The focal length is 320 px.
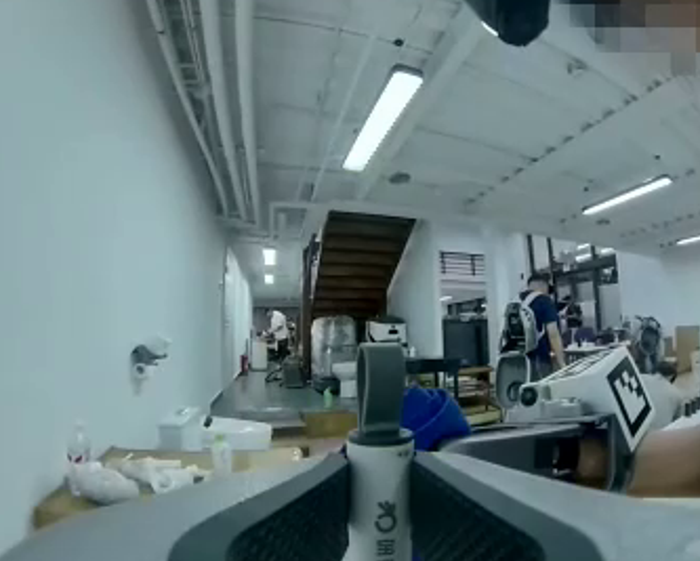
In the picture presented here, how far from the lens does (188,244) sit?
256.3cm

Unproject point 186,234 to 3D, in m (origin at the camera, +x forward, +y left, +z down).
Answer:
(2.508, 1.358, -0.389)

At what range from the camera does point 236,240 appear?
4.424 meters

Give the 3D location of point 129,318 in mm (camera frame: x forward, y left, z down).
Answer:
(1446, 1116, 179)

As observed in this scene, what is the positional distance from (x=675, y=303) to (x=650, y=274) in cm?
71.7

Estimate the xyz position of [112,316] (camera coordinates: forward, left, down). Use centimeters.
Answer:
(126.8, 107.4, 14.9)

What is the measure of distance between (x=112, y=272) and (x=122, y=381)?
514 mm

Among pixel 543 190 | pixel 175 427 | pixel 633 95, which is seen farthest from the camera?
pixel 543 190

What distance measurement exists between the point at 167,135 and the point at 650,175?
193.05 inches

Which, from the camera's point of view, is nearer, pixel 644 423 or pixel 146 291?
pixel 644 423

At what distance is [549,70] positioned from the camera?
1.792 m

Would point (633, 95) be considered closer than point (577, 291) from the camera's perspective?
Yes

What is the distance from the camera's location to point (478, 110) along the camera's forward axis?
235.2 centimetres

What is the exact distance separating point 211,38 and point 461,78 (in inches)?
65.69

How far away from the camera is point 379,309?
491.5 cm

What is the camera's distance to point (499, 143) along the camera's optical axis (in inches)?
110.15

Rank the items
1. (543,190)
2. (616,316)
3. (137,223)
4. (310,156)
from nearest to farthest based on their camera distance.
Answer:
1. (137,223)
2. (310,156)
3. (543,190)
4. (616,316)

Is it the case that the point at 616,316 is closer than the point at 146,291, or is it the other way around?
the point at 146,291

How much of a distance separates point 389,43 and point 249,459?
2.401 metres

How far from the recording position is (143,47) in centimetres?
127.4

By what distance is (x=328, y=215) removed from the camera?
413.6cm

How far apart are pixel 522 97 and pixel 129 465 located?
3223 mm

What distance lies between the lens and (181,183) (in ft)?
7.506
